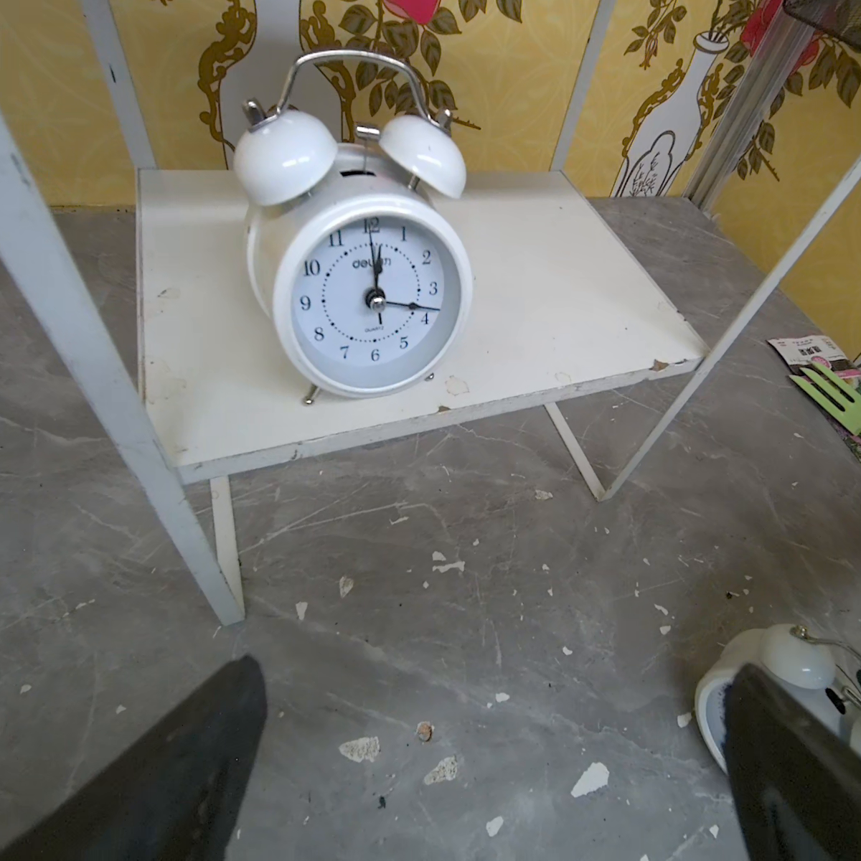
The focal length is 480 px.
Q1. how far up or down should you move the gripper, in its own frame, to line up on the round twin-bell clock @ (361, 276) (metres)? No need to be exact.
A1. Move 0.05 metres up.

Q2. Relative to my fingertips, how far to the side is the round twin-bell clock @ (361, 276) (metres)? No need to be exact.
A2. Close to 0.04 metres left.

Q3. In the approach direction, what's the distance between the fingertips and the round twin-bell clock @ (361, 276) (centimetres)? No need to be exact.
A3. Around 12 centimetres to go.

